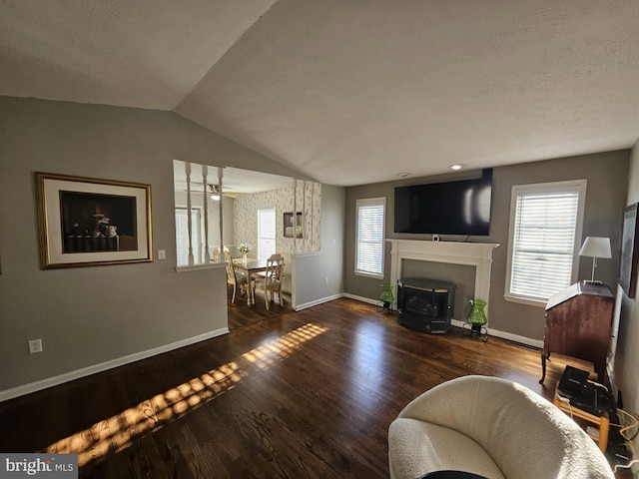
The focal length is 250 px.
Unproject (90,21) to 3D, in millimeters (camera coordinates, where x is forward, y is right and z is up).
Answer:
(1457, -1325, 1261)

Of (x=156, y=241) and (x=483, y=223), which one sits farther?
(x=483, y=223)

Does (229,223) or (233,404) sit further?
(229,223)

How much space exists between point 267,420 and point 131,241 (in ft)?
7.50

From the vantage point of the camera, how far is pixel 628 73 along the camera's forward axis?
5.04 ft

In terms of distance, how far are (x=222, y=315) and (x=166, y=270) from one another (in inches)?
38.7

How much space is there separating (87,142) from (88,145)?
0.09 ft

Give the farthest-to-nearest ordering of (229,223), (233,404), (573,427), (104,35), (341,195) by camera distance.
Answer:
(229,223), (341,195), (233,404), (104,35), (573,427)

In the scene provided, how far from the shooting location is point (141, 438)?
179 centimetres

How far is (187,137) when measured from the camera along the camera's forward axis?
3047 millimetres

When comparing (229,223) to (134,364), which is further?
(229,223)

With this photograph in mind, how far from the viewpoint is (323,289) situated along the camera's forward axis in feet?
16.5

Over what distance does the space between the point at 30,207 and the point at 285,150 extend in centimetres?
263

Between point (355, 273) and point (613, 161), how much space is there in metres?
3.81

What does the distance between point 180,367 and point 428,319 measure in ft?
10.6

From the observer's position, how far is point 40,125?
87.1 inches

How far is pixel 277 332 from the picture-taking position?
3.58 meters

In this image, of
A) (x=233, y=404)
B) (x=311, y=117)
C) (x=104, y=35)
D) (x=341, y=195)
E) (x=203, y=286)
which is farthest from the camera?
(x=341, y=195)

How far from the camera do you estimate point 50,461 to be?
1593 millimetres

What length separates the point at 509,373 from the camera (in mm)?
2652

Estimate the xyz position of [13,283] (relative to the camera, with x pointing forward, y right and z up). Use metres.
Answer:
(2.18, -2.65, -0.38)

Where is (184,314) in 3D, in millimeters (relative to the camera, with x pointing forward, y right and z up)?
(3168, -1701, -948)

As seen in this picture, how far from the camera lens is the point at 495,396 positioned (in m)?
1.32
